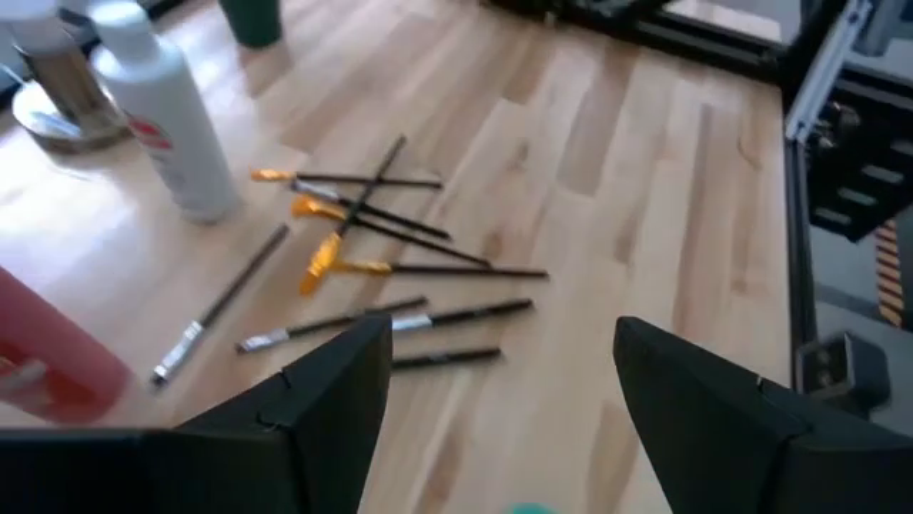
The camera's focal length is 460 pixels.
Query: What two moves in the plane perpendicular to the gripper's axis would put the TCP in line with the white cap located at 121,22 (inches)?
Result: 8.0 inches left, 3.7 inches up
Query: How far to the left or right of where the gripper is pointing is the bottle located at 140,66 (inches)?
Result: 8.0 inches left
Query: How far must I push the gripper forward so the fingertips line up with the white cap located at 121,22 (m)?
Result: Roughly 0.193 meters
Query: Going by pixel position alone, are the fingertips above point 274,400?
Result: Yes
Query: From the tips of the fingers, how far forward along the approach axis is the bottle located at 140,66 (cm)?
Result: Roughly 20.2 centimeters
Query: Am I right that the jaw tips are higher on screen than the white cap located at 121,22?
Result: No
